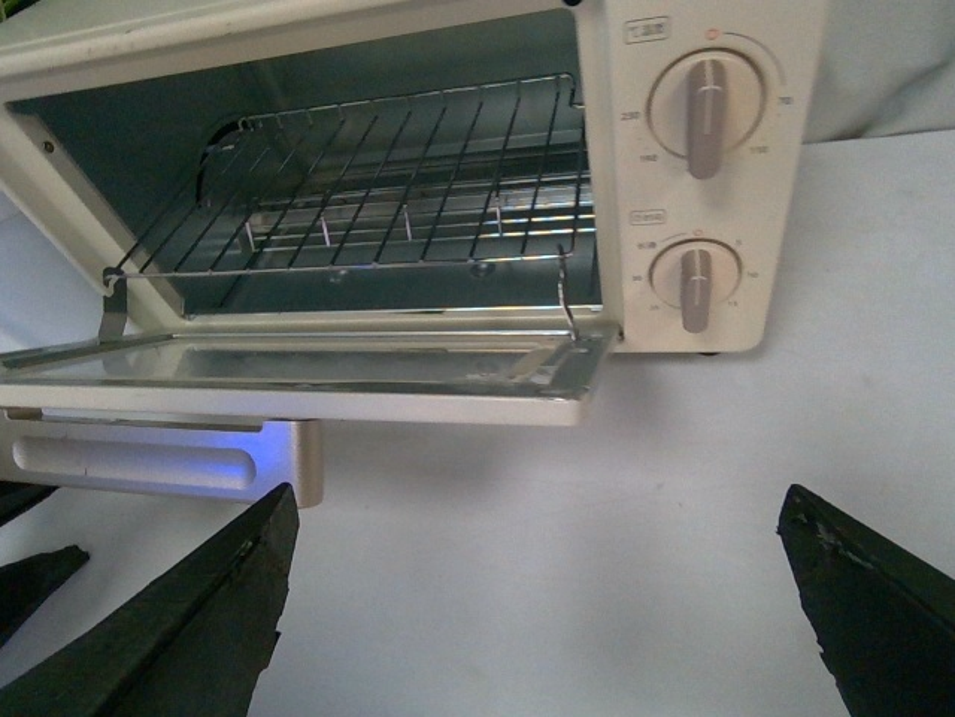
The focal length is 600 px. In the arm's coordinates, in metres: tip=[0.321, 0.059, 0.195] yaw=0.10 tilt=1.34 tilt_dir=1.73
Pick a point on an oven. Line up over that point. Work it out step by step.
Oven: at (266, 202)
Spot straight below the gripper: below the image
Offset right in the image ≈ -0.189 m
Offset up in the image ≈ 0.332 m
Image right, in the arm's axes = (cos(yaw), sin(yaw)) = (cos(0.10), sin(0.10)) = (0.995, 0.100)
Image up, in the arm's axes = (-sin(yaw), cos(yaw)) = (-0.100, 0.995)
Move = offset right × image right + offset up × image up = -0.189 × (0.995, 0.100) + 0.332 × (-0.100, 0.995) = (-0.221, 0.311) m
Goal = tip + move = (0.321, 0.059) + (-0.221, 0.311) = (0.100, 0.370) m
Distance to move = √((-0.221)² + 0.311²) = 0.382 m
Lined up already (within 0.02 m)? 0.382 ≥ 0.02, so no
